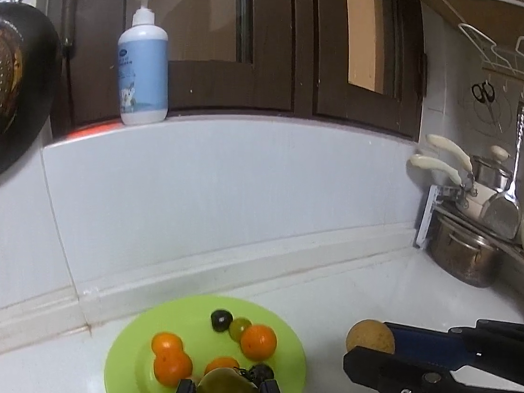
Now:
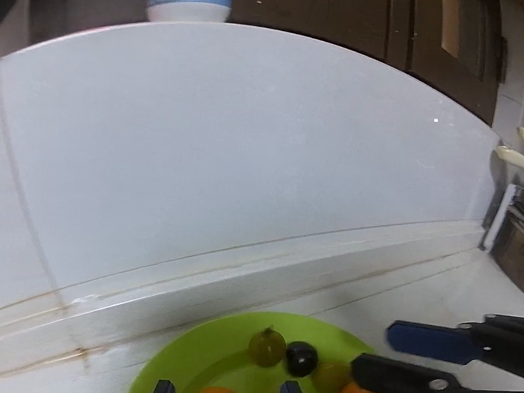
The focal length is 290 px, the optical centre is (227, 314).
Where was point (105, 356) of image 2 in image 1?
[102, 329]
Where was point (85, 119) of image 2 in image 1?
[92, 181]
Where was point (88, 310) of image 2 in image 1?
[94, 297]
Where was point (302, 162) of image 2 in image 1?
[226, 196]
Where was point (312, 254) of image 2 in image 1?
[244, 258]
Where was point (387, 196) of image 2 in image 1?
[302, 212]
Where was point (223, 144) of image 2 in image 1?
[172, 191]
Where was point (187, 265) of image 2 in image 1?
[156, 268]
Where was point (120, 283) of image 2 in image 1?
[114, 280]
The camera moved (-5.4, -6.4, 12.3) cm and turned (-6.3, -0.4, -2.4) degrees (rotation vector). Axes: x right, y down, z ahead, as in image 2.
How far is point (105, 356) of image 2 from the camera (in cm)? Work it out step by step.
Match in image 1: (102, 329)
Lens distortion: too large to triangulate
Depth: about 23.9 cm
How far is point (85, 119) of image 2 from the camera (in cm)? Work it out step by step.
Match in image 1: (92, 181)
Lens distortion: too large to triangulate
Depth: about 13.1 cm
